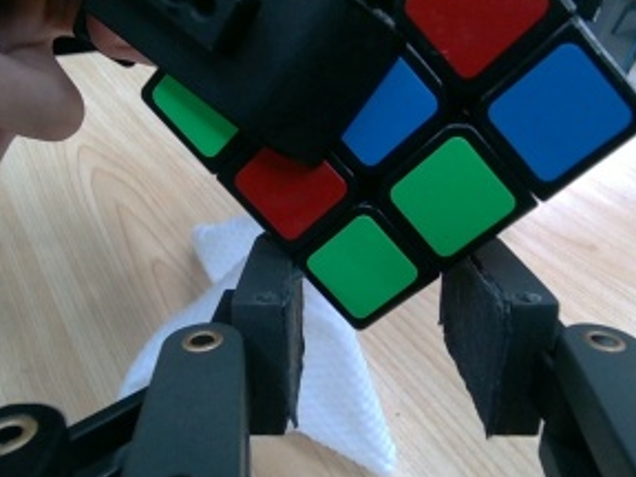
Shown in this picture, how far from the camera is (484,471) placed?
17.6 centimetres

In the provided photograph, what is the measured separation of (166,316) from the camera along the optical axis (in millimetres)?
214

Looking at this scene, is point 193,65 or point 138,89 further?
point 138,89

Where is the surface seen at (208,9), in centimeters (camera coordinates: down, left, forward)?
(-3.5, 1.7, 7.4)

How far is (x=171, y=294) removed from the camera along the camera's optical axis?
0.732 feet

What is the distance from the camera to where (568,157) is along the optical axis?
0.273 ft

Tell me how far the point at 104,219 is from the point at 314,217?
0.636 ft

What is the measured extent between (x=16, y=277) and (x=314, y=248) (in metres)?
0.182

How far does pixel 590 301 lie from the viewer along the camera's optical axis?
0.820 ft

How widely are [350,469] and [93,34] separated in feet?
0.527

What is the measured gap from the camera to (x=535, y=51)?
0.080 meters

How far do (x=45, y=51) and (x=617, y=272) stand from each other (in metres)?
0.292

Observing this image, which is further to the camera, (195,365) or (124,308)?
(124,308)

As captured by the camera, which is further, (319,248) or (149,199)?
(149,199)

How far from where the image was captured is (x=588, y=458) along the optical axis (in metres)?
0.066

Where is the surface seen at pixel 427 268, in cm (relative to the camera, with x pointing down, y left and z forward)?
(0.6, -2.2, 9.7)

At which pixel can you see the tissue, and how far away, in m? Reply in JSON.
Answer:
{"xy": [332, 403], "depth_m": 0.189}

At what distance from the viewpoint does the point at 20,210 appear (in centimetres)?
25.4
